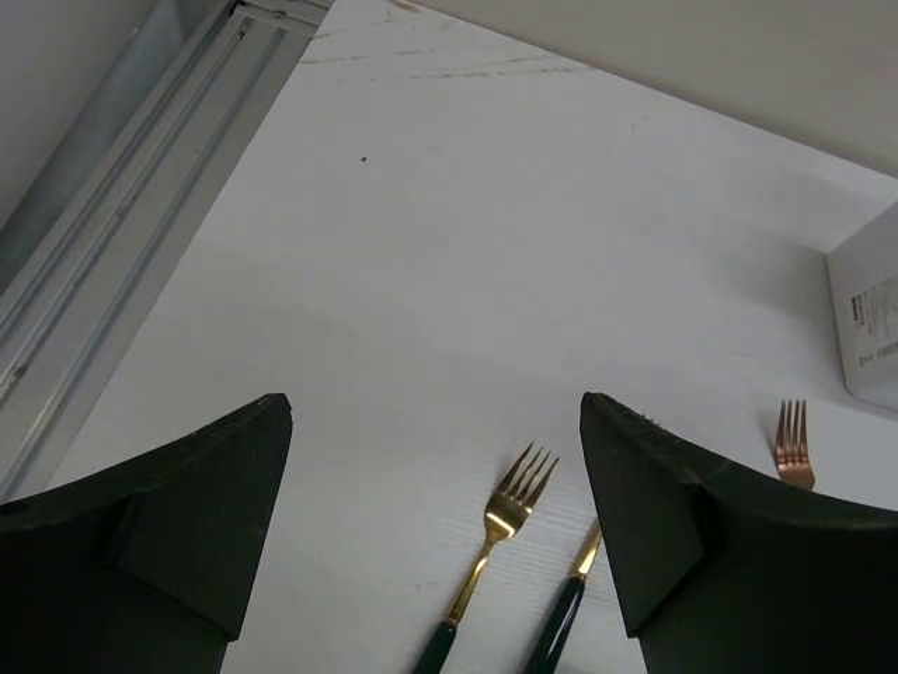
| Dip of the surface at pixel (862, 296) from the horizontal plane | 88 degrees |
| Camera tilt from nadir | 30 degrees |
